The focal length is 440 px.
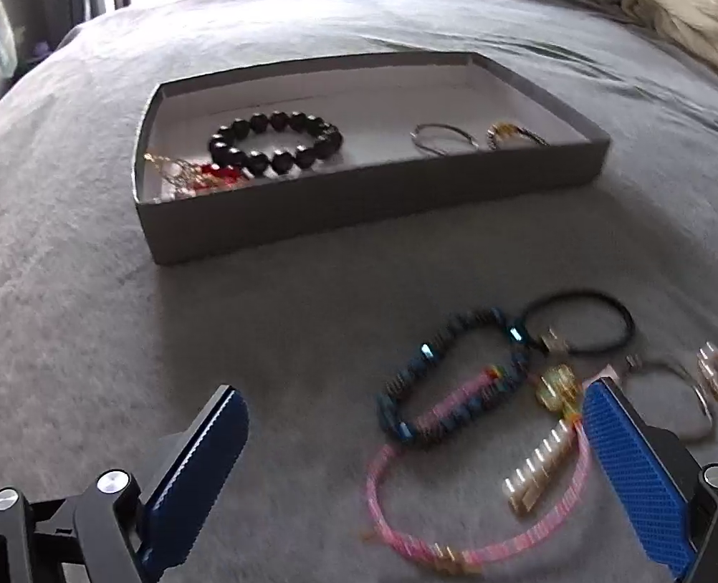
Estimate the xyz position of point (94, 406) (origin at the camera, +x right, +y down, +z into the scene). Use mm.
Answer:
(-104, 45, 145)

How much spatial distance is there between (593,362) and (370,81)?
30.7 cm

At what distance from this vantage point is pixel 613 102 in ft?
1.27

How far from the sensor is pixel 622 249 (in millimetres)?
218

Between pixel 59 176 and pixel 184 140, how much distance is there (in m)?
0.11

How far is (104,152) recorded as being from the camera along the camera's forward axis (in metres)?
0.29

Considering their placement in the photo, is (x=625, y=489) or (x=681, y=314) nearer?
(x=625, y=489)

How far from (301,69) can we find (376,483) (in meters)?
0.33

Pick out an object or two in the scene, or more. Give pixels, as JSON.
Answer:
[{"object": "pink beaded bracelet", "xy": [474, 500]}]

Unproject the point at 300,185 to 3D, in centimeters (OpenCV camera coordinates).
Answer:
(-2.7, -4.8, 19.8)

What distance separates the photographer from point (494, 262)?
0.684 feet

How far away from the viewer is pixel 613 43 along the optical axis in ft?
2.21

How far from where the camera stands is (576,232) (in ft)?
0.75

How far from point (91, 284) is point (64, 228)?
0.07 m

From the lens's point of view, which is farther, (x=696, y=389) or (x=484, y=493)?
(x=696, y=389)

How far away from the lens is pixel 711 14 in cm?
61.0

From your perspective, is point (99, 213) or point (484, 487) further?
point (99, 213)

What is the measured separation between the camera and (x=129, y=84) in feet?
1.34
